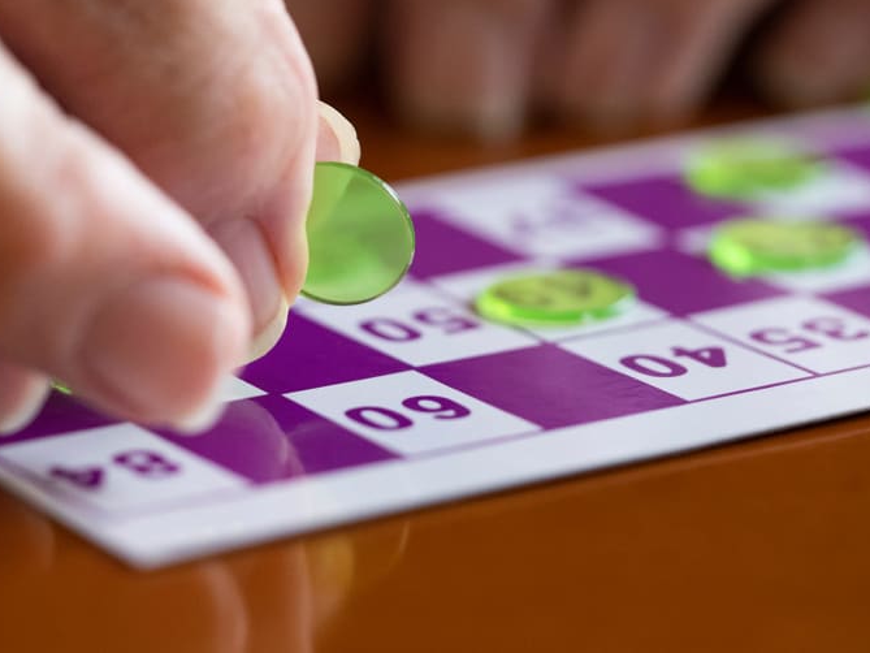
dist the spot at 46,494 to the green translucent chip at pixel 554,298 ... 6.7 centimetres
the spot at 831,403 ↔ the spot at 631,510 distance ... 2.8 centimetres
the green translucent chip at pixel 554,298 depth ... 27.2 centimetres
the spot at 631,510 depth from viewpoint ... 22.3 centimetres
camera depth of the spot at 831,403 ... 24.2 centimetres
